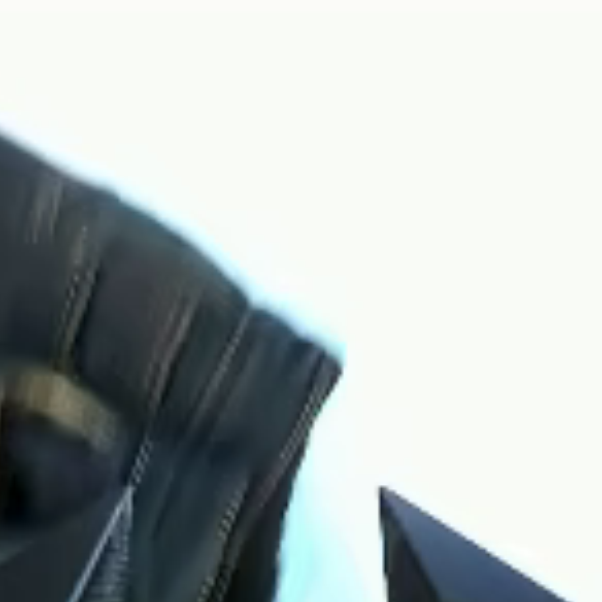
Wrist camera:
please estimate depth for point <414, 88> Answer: 370 mm
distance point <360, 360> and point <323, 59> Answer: 117 mm
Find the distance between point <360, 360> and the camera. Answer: 372 mm
